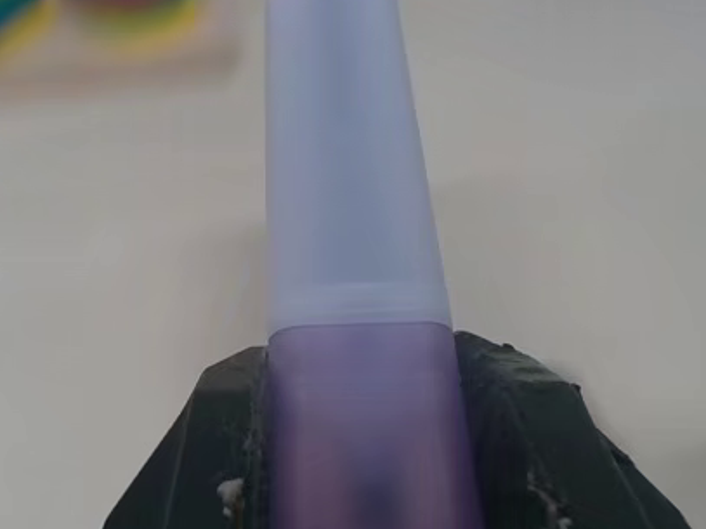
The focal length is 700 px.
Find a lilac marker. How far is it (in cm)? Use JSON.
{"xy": [377, 528], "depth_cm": 7.9}
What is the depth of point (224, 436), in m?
0.071
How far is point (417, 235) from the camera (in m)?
0.102
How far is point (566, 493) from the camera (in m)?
0.063
